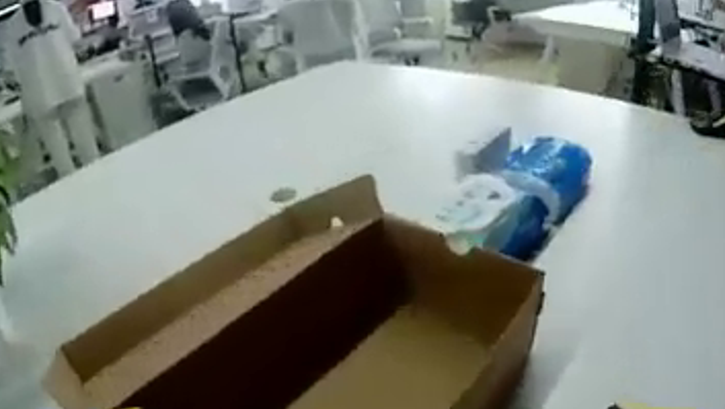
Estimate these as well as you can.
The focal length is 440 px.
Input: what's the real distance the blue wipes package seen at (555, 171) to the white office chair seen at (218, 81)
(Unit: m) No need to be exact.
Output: 2.87 meters
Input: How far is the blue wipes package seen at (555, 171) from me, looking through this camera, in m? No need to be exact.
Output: 0.49 meters
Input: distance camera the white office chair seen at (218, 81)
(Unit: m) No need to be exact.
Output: 2.85 meters
